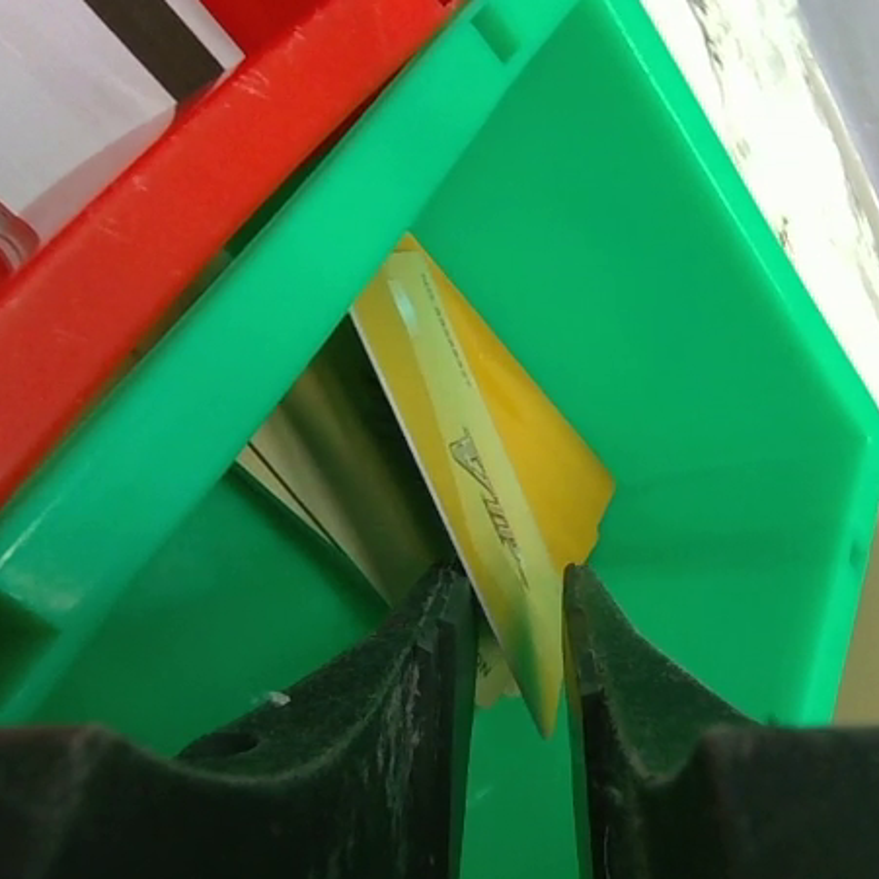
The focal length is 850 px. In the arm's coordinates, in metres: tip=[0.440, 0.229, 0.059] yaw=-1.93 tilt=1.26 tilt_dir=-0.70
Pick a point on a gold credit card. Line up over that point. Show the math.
Gold credit card: pixel (453, 379)
Spot straight below the gripper: (512, 580)
Gap right in the image: about -0.011 m
Gap up in the image: about 0.035 m
Image right, in the arm's axes = (cos(yaw), sin(yaw)) = (cos(-1.93), sin(-1.93)) = (-0.352, -0.936)
Image up, in the arm's axes = (-sin(yaw), cos(yaw)) = (0.936, -0.352)
Move = gap right * image right + gap up * image up = -0.011 * (-0.352, -0.936) + 0.035 * (0.936, -0.352) = (0.037, -0.002) m
Target = tip + move = (0.440, 0.229) + (0.037, -0.002) = (0.477, 0.227) m
Distance to move = sqrt(0.037^2 + (-0.002)^2) = 0.037 m
Lined up before the move (within 0.02 m)? 0.037 >= 0.02, so no
